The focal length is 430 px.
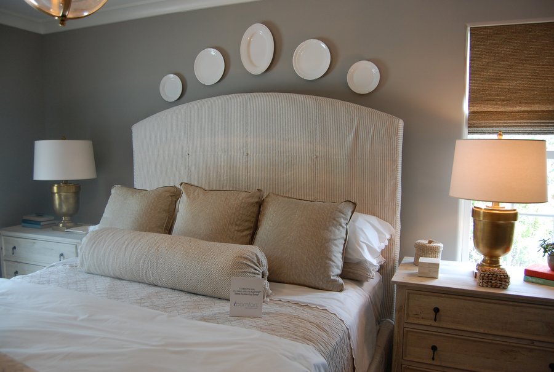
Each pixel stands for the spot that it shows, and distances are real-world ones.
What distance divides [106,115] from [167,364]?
2.63 meters

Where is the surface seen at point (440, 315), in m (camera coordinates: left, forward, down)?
(-0.72, 1.88, 0.57)

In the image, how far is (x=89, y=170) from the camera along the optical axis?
10.5 feet

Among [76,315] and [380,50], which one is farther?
[380,50]

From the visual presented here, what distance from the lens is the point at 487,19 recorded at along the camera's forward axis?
88.0 inches

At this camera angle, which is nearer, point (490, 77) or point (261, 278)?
point (261, 278)

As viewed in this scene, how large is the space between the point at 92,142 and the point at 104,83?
0.48 meters

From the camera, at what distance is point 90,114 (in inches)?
137

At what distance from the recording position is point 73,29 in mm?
3480

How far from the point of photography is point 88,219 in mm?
3555

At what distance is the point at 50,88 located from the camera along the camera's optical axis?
3.64 meters

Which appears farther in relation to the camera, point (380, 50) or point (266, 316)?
point (380, 50)

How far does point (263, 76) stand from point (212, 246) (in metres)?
1.30

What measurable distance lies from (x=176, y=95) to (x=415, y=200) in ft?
5.81

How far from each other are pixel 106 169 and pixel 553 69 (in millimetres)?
3064

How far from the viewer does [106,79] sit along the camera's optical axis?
3375 millimetres

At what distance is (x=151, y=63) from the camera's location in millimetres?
3160

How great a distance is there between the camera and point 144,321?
154cm

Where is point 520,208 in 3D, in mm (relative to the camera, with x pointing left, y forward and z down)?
(-1306, 2301, 119)

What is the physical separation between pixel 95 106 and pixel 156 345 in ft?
8.60

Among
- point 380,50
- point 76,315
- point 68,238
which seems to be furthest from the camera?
point 68,238

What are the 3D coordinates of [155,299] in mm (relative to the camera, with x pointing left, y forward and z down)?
(511, 1804, 476)

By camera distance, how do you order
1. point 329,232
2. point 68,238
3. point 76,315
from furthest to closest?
1. point 68,238
2. point 329,232
3. point 76,315
